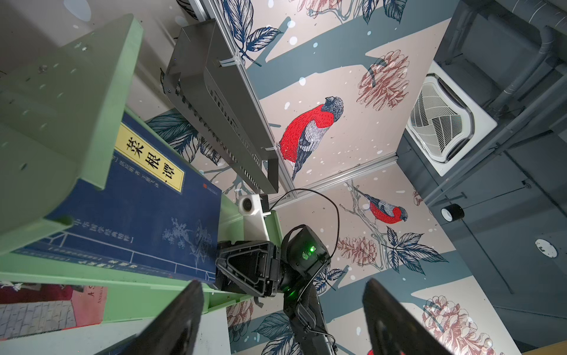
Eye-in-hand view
Question: Tell me the distance from the viewpoint to the yellow label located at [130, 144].
Answer: Around 203 mm.

Question: Please report the distance between the fingertips and the navy book.
Answer: Around 169 mm.

Question: How far is the yellow label laterally from where the fingertips are?
Answer: Left: 154 mm.

